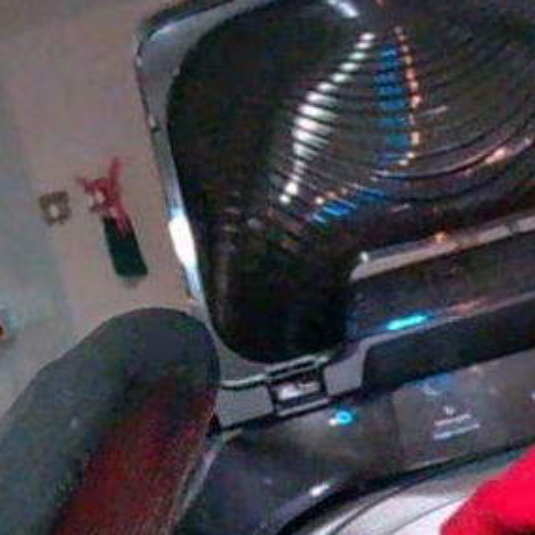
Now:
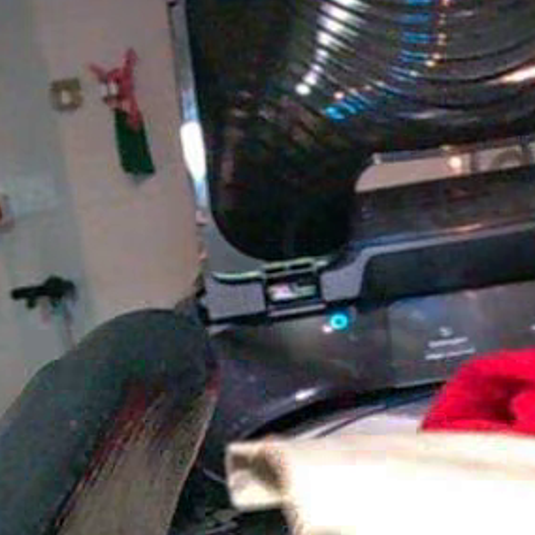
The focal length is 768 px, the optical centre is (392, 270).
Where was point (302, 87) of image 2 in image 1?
[285, 197]
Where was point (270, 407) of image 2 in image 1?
[287, 507]
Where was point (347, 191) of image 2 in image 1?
[339, 289]
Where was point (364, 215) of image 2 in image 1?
[359, 304]
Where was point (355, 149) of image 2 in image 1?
[343, 250]
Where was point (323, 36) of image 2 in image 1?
[299, 148]
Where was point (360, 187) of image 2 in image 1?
[354, 278]
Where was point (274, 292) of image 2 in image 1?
[279, 392]
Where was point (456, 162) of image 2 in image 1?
[441, 247]
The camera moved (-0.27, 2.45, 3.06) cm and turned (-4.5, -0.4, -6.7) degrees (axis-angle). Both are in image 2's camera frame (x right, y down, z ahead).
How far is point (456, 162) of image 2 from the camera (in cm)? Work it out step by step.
Same point in image 1: (441, 247)
Lens distortion: small
Without the rotation = (441, 247) rotated by (4.5, 0.4, 6.7) degrees = (453, 193)
Parallax in y = 193 - 162 = 31 px
Pixels from centre = 193 - 270 = -77 px
Depth = (focal length * move down - pixels from centre * move ahead) / parallax = (768 * 2.45 - (-77) * 3.06) / 31 = (1881.6 - (-235.62)) / 31 = 2117.22 / 31 = 68.3 cm
